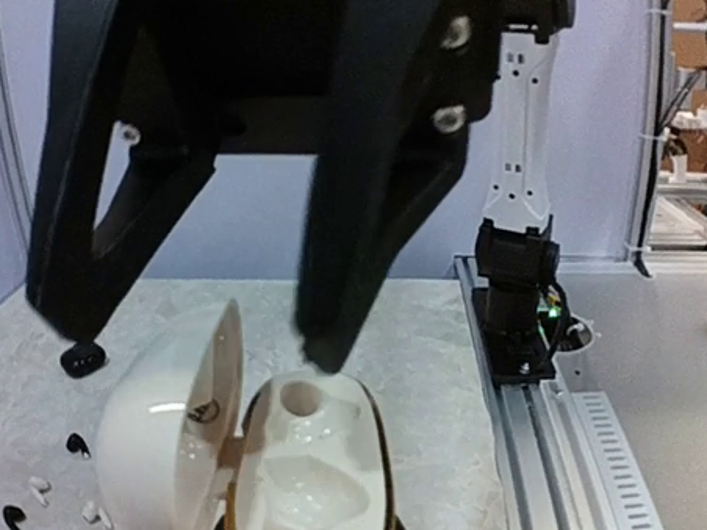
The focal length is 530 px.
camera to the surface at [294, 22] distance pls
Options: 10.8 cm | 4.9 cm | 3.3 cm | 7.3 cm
10.8 cm
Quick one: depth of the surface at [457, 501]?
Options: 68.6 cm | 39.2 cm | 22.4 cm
39.2 cm
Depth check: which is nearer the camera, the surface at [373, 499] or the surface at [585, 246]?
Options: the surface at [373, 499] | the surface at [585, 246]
the surface at [373, 499]
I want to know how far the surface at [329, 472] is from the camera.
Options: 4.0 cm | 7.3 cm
7.3 cm
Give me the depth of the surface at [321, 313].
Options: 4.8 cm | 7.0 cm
7.0 cm
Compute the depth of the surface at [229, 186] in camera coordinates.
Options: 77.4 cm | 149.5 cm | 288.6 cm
77.4 cm
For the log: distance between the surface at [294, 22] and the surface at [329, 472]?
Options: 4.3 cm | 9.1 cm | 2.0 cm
9.1 cm
